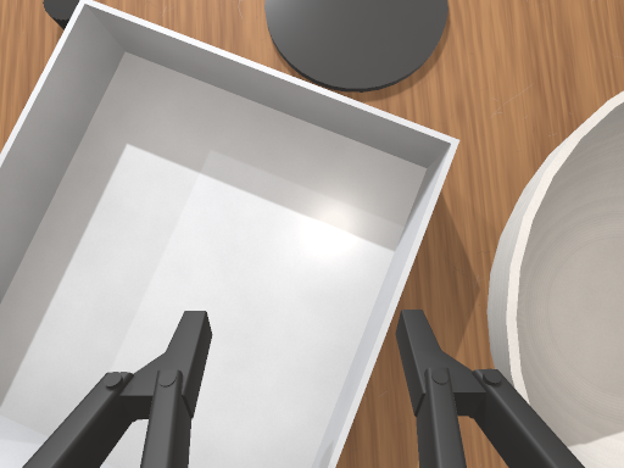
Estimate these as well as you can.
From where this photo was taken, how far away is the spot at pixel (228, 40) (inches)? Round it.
The depth of the spot at pixel (228, 40) is 8 inches.
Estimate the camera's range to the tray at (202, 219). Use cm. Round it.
Looking through the camera, the tray at (202, 219) is about 19 centimeters away.
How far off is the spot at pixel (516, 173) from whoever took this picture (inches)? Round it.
Measured from the camera, the spot at pixel (516, 173) is 8 inches away.
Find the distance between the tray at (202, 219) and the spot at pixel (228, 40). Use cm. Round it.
Measured in 3D, the distance from the tray at (202, 219) to the spot at pixel (228, 40) is 10 centimeters.
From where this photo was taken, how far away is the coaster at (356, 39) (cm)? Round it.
The distance between the lens and the coaster at (356, 39) is 20 centimeters.
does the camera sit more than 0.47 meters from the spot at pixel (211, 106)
Nope
